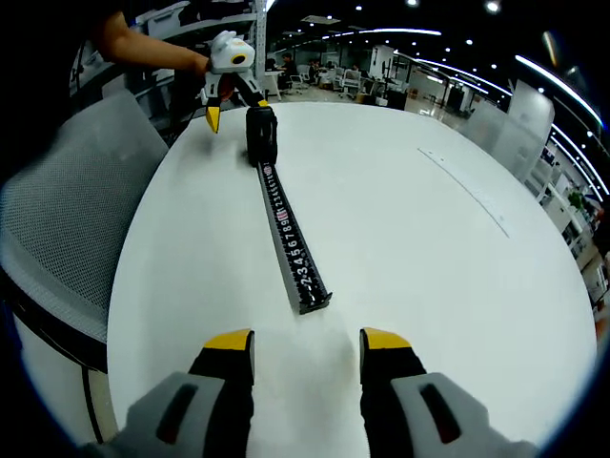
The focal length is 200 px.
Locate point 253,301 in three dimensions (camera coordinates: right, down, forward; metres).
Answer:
(-0.047, 0.055, 0.157)

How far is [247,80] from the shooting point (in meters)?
0.287

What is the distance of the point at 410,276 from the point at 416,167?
0.842ft

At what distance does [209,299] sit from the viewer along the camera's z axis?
154mm

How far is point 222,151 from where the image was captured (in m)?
0.333

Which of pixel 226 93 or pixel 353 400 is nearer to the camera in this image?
pixel 353 400

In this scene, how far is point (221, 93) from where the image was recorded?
29.5 cm

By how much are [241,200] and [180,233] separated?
0.281ft

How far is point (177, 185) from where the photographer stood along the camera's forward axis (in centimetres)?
25.9

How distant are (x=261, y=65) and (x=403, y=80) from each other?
18.018 ft

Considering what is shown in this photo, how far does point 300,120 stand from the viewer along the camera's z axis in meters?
0.463

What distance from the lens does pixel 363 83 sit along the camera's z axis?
150.61 inches

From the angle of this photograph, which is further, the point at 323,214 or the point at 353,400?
the point at 323,214

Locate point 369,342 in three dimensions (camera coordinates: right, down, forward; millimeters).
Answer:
(31, 55, 90)

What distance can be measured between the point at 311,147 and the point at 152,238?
11.79 inches

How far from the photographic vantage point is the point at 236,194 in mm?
247

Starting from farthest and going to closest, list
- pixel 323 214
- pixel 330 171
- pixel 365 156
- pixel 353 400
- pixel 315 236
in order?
pixel 365 156 > pixel 330 171 > pixel 323 214 > pixel 315 236 > pixel 353 400
